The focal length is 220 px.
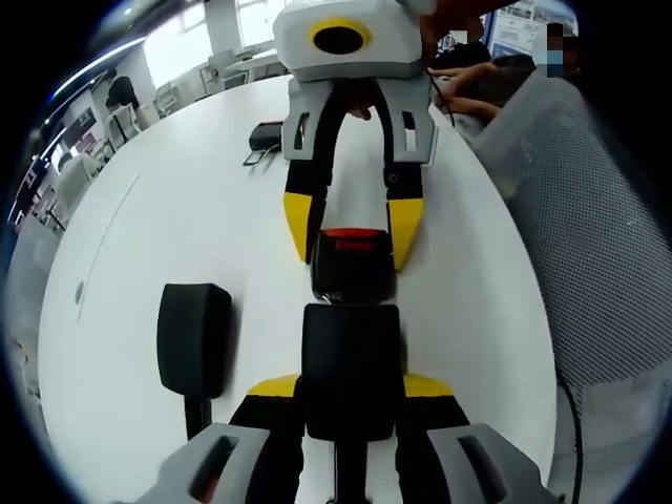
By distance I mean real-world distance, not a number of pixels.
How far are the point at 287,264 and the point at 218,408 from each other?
117 mm

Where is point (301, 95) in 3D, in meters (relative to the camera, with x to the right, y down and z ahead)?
(-0.030, -0.116, 0.112)

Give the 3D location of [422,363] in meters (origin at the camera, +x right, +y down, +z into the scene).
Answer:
(0.047, 0.058, 0.124)

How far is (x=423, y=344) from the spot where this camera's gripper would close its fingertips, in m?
0.05

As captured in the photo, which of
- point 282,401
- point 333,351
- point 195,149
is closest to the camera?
point 282,401

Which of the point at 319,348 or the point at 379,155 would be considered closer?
the point at 319,348

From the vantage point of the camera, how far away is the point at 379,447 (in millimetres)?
100

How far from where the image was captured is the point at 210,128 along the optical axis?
0.974 feet

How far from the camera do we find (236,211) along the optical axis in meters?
0.18

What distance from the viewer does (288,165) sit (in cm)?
21.3

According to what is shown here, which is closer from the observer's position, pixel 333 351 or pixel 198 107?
pixel 333 351

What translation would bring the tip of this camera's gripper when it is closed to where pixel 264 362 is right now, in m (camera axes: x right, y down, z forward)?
(-0.056, 0.000, 0.010)

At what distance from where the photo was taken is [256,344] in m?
0.13

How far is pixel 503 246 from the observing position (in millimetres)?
163

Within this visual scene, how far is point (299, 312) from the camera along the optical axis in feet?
0.46

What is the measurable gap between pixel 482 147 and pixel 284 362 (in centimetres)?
33.1

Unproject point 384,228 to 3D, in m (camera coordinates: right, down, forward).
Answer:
(0.030, -0.033, 0.171)

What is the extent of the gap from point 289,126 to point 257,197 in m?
0.09

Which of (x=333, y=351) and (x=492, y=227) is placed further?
(x=492, y=227)

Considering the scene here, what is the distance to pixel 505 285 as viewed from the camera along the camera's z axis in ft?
0.48

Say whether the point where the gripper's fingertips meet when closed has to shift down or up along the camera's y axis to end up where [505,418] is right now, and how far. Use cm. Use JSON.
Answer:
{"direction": "down", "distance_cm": 4.6}

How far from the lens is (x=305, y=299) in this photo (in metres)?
0.14

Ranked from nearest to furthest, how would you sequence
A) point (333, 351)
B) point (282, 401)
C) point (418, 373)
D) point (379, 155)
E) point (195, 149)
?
point (282, 401), point (333, 351), point (418, 373), point (379, 155), point (195, 149)

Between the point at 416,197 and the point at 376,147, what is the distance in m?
0.14

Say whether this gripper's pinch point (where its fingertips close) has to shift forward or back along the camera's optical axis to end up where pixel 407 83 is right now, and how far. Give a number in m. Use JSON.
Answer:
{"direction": "back", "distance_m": 0.019}

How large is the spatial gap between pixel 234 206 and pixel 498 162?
312 mm

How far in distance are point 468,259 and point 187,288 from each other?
0.670ft
